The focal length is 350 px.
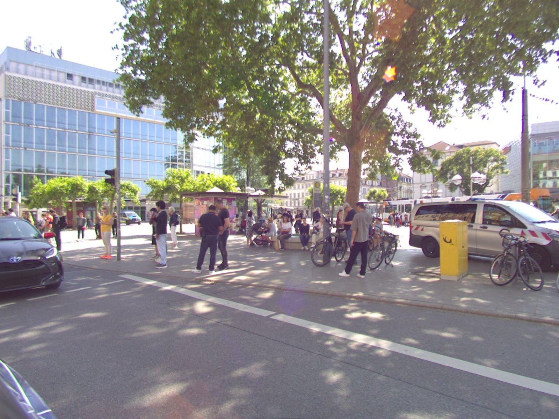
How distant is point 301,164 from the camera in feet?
56.3

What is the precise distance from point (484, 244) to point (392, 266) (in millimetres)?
2766

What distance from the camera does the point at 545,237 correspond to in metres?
8.45

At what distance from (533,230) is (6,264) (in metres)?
11.8

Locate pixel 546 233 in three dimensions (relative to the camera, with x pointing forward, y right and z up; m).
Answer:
(8.44, 6.66, -0.58)

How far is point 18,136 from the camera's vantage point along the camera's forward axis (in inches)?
2493

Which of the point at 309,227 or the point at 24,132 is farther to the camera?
the point at 24,132

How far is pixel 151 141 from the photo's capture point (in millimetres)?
77389

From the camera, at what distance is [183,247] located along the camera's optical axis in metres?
16.1

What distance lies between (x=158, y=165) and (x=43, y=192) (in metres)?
41.5

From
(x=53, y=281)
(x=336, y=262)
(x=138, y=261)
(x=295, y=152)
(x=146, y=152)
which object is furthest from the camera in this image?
(x=146, y=152)

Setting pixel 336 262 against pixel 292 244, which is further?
pixel 292 244

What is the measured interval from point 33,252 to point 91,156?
71225 mm

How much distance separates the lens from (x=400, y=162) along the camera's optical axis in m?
14.7

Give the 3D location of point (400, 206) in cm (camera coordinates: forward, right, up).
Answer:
(4727, 1664, 40)

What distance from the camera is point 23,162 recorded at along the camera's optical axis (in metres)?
63.4

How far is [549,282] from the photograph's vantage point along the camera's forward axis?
7.17 meters

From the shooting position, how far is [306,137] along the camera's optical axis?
50.4ft

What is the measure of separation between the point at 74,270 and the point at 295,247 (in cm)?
783

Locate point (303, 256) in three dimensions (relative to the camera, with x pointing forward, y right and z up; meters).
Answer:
(11.96, 0.83, -1.56)

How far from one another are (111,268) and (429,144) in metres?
12.5

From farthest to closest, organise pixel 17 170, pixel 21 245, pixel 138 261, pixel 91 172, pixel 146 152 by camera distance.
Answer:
pixel 146 152
pixel 91 172
pixel 17 170
pixel 138 261
pixel 21 245

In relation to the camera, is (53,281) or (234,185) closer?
(53,281)
